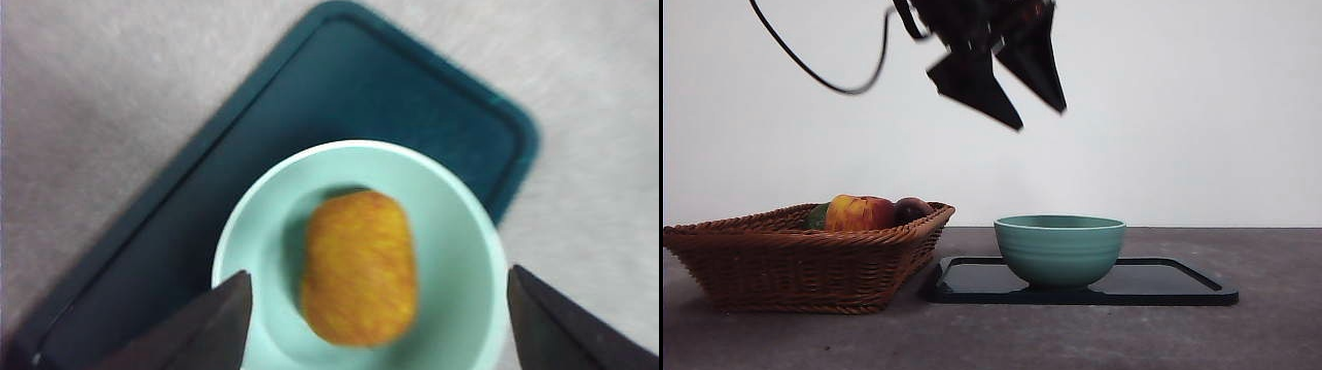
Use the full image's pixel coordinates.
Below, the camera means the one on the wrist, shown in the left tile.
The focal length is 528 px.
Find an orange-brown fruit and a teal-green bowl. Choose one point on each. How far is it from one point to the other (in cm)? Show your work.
Orange-brown fruit: at (358, 269), depth ≈ 23.1 cm
Teal-green bowl: at (462, 341), depth ≈ 23.1 cm
Difference in the image plane ≈ 5.5 cm
Depth difference = 23.1 - 23.1 = 0.0 cm
Total distance = sqrt(difference in the image plane^2 + depth difference^2) = sqrt(5.5^2 + 0.0^2) = 5.5 cm
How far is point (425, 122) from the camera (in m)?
0.315
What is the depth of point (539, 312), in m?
0.100
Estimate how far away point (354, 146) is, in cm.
24.6
